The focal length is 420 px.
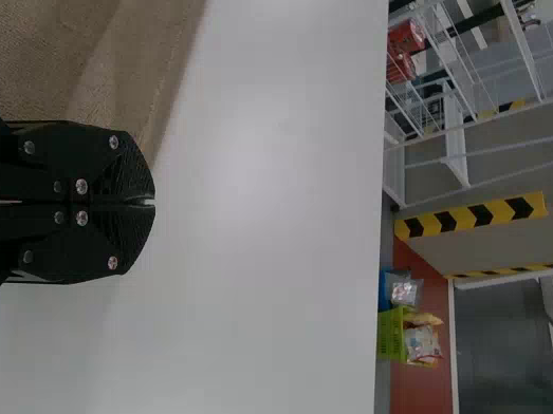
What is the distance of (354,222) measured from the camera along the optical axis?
521 millimetres

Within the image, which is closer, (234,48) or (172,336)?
(172,336)

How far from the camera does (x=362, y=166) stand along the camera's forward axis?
1.860 feet

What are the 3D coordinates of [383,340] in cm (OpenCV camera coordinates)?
(50.1, 62.9, 194.1)

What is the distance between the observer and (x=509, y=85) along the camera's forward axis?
2.257m

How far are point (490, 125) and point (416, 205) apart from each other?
634 millimetres

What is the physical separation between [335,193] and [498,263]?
2468 mm

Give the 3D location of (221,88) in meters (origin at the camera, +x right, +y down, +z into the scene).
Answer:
(-0.051, -0.112, 0.392)

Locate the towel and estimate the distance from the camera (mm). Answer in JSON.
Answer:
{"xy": [89, 35], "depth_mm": 290}

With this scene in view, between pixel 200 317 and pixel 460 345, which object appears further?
pixel 460 345

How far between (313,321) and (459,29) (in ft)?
7.428

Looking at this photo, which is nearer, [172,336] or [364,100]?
[172,336]

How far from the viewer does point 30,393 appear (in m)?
0.229

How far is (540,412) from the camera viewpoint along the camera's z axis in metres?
4.227

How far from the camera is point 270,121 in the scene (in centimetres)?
43.7

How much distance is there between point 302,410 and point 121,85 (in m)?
0.317

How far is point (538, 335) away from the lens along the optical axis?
4.924 metres

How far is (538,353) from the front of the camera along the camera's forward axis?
15.483 ft
